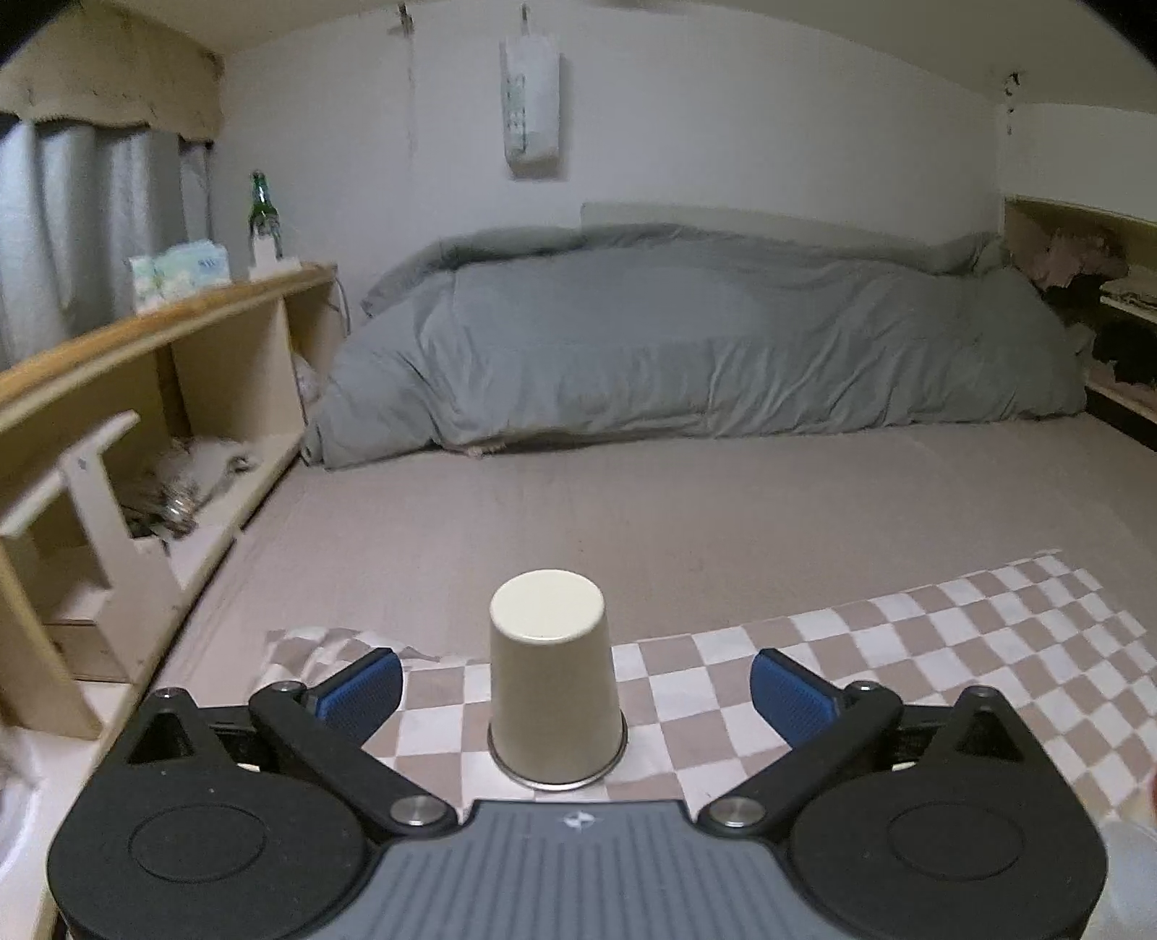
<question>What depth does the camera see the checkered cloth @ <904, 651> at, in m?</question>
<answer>0.346 metres.</answer>
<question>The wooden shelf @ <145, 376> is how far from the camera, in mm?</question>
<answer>684 millimetres.</answer>
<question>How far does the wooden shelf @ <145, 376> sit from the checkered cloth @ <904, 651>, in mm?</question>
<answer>1105 millimetres.</answer>
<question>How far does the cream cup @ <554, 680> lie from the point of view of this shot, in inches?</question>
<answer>9.9 inches.</answer>
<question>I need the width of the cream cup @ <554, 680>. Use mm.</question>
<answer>64 millimetres.</answer>
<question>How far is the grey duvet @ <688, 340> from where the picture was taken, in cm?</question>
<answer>88.7 centimetres.</answer>
